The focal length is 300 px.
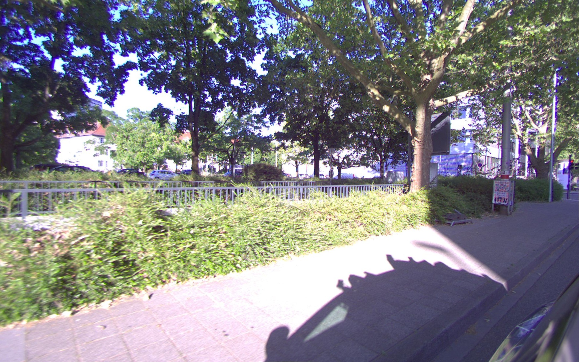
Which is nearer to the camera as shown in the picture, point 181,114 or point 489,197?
point 489,197

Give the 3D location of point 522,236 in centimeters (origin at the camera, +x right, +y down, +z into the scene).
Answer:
(554, 133, 700)

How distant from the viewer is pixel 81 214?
143 inches

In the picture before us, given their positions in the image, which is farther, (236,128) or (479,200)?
(236,128)

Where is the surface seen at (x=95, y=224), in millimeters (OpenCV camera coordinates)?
(-2337, 558, 3680)

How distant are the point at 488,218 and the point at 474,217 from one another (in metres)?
0.37

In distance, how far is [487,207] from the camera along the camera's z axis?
11.0 m

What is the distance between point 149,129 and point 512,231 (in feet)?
191

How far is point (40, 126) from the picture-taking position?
755 inches

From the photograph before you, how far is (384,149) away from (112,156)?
67.1 metres

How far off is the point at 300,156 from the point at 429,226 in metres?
39.3

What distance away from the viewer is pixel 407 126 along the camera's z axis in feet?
32.4

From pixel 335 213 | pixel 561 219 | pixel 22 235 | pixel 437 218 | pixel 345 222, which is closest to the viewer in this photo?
pixel 22 235

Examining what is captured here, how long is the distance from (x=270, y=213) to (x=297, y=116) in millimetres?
15236

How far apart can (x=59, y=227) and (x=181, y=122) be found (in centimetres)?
1446

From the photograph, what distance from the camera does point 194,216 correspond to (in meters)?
4.82

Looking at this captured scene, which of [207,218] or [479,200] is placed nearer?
[207,218]

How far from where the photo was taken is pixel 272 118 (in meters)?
23.0

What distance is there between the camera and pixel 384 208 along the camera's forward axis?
6.80 meters

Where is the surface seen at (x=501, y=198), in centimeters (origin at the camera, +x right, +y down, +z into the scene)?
(807, 77, 1122)

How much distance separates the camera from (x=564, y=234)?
7.39m

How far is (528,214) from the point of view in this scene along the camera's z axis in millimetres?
10843

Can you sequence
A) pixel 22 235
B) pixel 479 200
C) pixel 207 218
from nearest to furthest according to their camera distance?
pixel 22 235 → pixel 207 218 → pixel 479 200
